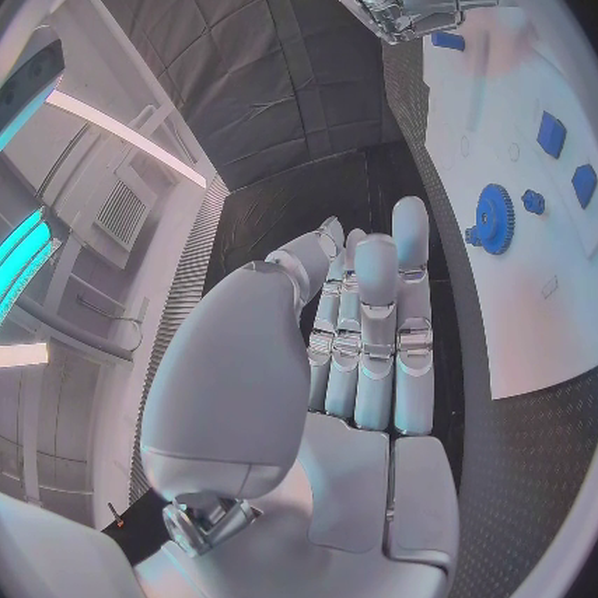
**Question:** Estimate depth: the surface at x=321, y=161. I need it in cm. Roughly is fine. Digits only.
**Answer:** 112

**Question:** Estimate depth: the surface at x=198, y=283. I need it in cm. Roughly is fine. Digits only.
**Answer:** 112

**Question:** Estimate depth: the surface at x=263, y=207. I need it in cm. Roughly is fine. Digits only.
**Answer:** 114

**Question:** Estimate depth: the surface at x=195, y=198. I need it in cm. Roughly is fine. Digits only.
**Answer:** 162

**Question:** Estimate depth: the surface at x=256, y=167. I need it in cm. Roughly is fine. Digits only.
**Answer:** 124

